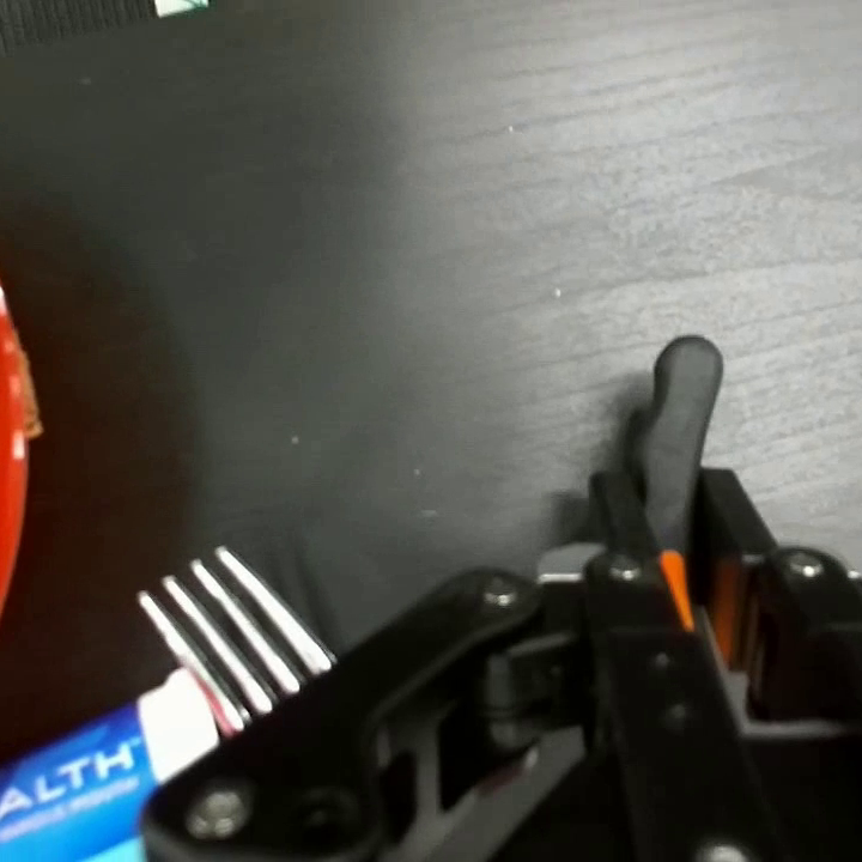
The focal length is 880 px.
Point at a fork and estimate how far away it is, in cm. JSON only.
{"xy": [250, 656], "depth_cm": 17.6}
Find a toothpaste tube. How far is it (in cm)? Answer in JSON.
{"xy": [48, 809], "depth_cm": 16.2}
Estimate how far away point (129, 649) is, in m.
0.18
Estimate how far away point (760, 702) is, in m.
0.13
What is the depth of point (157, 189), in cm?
19.5
